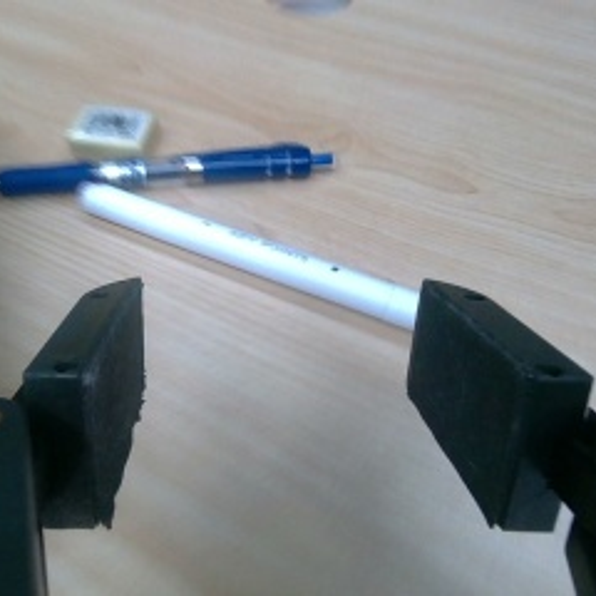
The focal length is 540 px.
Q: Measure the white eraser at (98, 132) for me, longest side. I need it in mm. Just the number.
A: 34
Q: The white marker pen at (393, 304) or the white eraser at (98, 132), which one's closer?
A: white marker pen
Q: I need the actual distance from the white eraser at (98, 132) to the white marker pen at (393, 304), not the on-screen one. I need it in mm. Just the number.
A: 135
